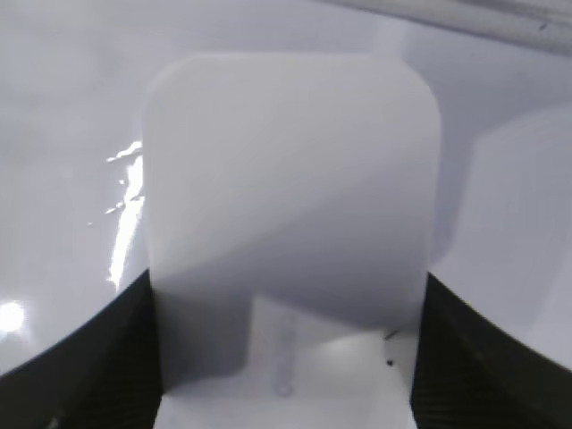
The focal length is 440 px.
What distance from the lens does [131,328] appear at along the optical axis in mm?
85

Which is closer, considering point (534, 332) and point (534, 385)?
point (534, 385)

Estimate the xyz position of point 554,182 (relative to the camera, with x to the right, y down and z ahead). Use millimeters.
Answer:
(104, -6, 173)

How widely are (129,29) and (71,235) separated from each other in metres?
0.112

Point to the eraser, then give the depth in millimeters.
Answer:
(290, 206), 92 millimeters

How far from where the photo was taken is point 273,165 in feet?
0.292

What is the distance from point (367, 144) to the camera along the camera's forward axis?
88mm

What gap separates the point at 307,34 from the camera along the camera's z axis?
0.609ft

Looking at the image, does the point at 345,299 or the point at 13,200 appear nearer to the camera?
the point at 345,299

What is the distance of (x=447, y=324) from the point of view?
0.277 ft

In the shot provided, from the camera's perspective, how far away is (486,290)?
18.9cm

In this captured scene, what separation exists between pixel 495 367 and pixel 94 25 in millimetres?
216

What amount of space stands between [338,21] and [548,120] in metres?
0.091

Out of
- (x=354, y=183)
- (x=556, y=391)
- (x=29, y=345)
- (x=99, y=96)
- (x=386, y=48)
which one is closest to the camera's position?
(x=556, y=391)

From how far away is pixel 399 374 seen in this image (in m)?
0.105

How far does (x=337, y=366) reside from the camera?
4.15 inches

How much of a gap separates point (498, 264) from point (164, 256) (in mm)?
146

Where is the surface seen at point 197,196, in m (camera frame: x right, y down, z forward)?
(-0.019, 0.000, 0.092)
